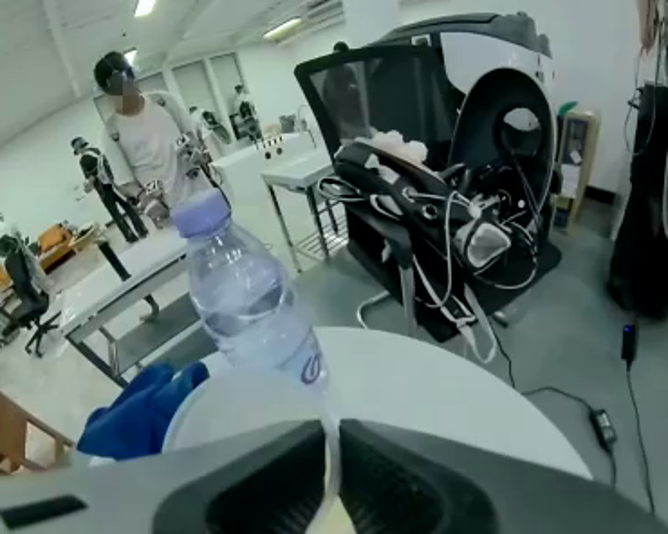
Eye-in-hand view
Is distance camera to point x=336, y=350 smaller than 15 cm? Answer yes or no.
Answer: no
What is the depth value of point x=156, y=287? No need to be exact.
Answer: 99 cm
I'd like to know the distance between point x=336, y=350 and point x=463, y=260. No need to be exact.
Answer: 37 cm
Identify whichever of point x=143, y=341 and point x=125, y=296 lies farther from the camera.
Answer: point x=143, y=341
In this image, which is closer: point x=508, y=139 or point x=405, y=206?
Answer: point x=405, y=206
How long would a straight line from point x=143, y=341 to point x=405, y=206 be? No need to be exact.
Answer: 133 cm
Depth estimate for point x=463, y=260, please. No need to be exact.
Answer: 51 cm
